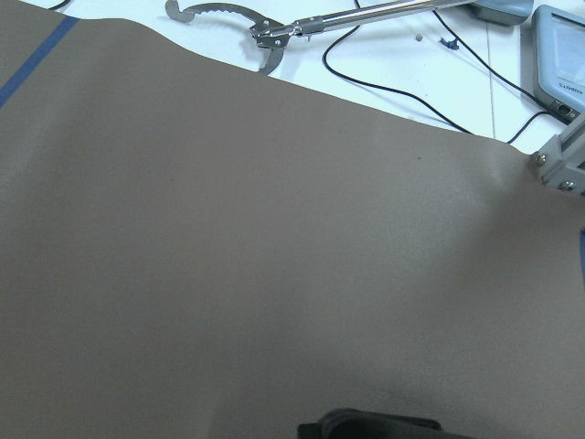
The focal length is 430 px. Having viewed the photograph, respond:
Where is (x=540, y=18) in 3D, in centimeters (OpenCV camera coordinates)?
(36.0, -29.6, 61.4)

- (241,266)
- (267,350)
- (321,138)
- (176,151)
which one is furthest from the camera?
(321,138)

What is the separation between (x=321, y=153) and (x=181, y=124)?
96 mm

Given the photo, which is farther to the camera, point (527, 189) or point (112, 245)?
point (527, 189)

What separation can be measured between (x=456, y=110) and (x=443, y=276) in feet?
1.05

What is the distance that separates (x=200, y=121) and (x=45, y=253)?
128 millimetres

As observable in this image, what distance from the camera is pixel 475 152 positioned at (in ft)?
1.06

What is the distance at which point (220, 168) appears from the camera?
27.2 centimetres

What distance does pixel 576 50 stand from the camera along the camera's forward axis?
1.900ft

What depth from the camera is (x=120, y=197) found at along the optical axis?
24.8 centimetres

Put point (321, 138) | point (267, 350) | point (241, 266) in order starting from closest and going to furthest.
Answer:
point (267, 350), point (241, 266), point (321, 138)

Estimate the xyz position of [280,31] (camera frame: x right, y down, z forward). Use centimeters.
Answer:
(-1.5, -21.7, 48.4)

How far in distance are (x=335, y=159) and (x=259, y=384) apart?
0.16 m

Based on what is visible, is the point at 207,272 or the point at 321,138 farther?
the point at 321,138

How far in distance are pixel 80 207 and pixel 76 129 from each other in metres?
0.06

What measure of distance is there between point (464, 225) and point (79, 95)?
0.889ft

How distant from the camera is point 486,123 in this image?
51.1 centimetres

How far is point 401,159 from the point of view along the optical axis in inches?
12.08

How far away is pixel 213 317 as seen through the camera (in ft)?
0.73

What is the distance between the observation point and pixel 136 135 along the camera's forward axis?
27.3 cm

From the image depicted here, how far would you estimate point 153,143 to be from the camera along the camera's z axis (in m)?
0.27

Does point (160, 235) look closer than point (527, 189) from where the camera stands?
Yes

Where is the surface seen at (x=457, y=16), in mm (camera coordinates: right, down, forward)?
(242, -302, 624)
